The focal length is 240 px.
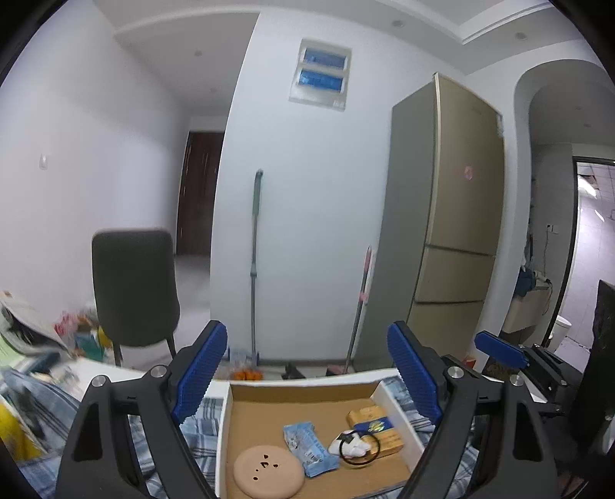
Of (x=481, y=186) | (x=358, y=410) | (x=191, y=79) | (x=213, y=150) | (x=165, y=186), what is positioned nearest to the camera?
(x=358, y=410)

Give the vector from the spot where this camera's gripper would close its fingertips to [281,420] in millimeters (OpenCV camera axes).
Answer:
(-37, 199, 151)

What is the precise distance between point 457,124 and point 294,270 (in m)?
1.149

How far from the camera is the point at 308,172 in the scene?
123.4 cm

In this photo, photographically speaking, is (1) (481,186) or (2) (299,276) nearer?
(1) (481,186)

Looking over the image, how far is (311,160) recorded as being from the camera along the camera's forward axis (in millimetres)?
1221

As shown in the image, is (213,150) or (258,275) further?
(213,150)

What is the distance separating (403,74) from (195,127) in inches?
135.05

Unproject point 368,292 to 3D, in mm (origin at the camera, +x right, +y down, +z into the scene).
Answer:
(387, 213, 1449)

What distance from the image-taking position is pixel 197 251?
369.7cm

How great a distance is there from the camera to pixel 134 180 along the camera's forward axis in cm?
202.5

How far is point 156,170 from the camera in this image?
8.276 ft

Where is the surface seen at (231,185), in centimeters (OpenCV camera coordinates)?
(-40.3, -39.5, 118.3)

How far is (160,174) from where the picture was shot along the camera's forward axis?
8.769ft

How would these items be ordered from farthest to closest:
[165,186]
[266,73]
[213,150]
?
1. [213,150]
2. [165,186]
3. [266,73]

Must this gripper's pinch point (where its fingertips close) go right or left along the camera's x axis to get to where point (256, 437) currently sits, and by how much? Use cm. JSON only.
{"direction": "left", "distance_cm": 6.8}

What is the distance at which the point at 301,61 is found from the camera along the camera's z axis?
1049mm

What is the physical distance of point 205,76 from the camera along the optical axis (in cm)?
192.4

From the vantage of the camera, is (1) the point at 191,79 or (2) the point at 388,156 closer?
(2) the point at 388,156

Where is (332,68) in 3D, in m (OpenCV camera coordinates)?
(0.153, -1.157, 1.087)

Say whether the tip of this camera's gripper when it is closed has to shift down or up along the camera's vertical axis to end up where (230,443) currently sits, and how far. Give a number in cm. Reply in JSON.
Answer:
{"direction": "down", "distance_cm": 20.5}

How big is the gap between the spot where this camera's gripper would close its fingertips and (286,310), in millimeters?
1294

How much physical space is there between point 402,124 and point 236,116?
3.023 ft

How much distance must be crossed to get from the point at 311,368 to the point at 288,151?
4.498 feet

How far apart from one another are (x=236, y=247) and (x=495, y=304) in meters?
1.645

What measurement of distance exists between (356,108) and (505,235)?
122.0 centimetres

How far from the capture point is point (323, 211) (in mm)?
1296
